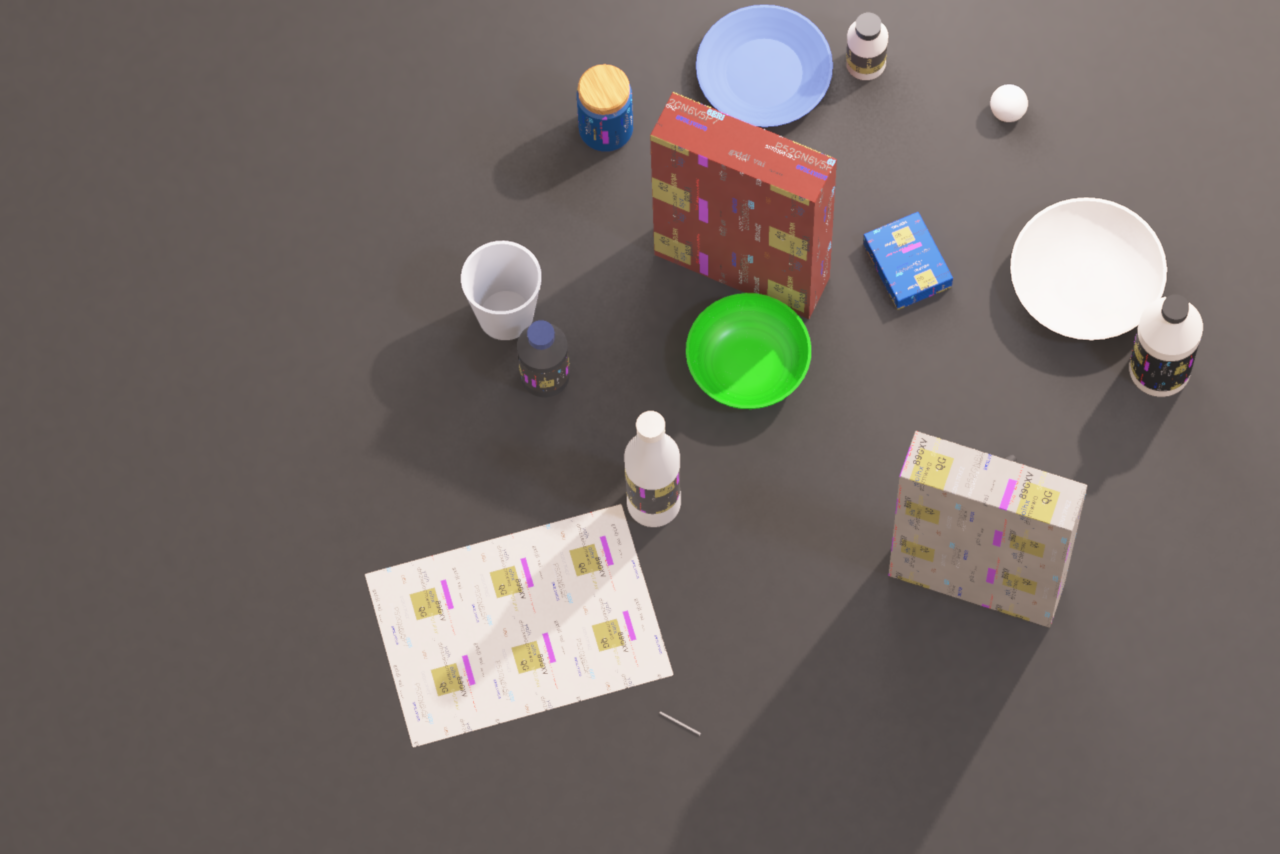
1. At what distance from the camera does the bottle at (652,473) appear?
14.4 ft
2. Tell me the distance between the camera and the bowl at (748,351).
15.1 ft
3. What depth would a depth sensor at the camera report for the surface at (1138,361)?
14.9 ft
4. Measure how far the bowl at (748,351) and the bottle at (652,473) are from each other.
0.9 ft
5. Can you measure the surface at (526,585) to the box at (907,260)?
1.9 ft
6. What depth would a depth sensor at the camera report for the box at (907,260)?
15.2 ft
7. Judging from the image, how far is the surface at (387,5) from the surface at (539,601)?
2.5 ft
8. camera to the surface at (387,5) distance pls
15.7 ft
